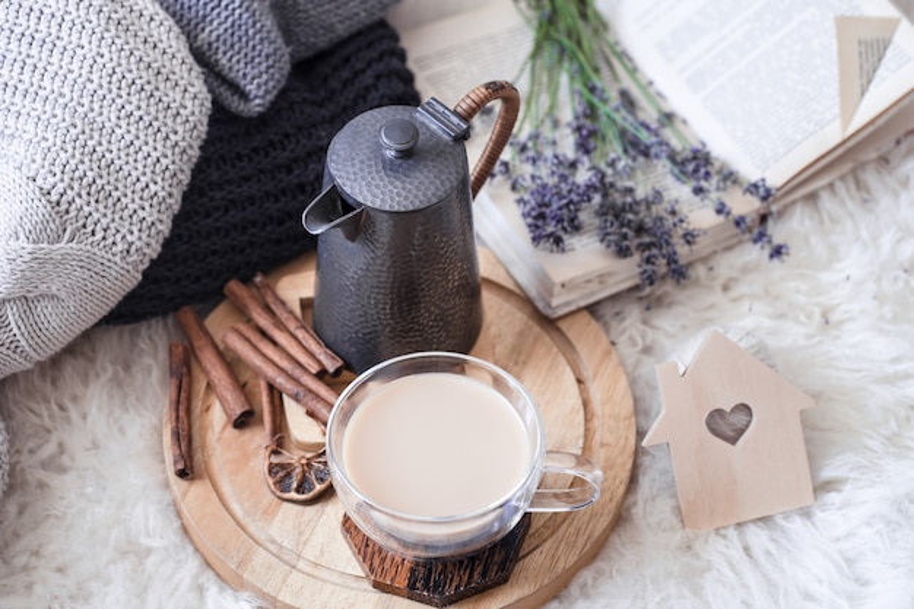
<question>Does the wooden house ornament measure wider than 62 millimetres across?
A. No
B. Yes</question>
<answer>B. Yes</answer>
<question>Planning a pinch grasp on the teapot lid: how wide is it?
A. 69 millimetres
B. 215 millimetres
C. 101 millimetres
D. 147 millimetres</question>
<answer>A. 69 millimetres</answer>
<question>Tell me how wide the glass cup is.
A. 71 millimetres
B. 272 millimetres
C. 36 millimetres
D. 139 millimetres</question>
<answer>D. 139 millimetres</answer>
